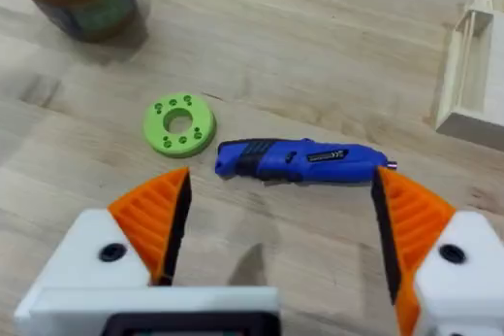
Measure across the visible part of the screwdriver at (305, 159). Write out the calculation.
True size ≈ 5.3 cm
Edge pixels: (305, 184), (306, 139)
Apparent size = sqrt((306 - 305)^2 + (184 - 139)^2) = 45 px
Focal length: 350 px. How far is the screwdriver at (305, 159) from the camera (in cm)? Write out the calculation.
Depth = focal length * true size / apparent size = 350 * 5.3 / 45 = 41.2 cm
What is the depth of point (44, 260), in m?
0.406
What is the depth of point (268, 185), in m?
0.442
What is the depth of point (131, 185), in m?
0.440
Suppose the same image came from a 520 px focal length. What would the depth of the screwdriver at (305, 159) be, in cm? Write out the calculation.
Depth = focal length * true size / apparent size = 520 * 5.3 / 45 = 61.2 cm
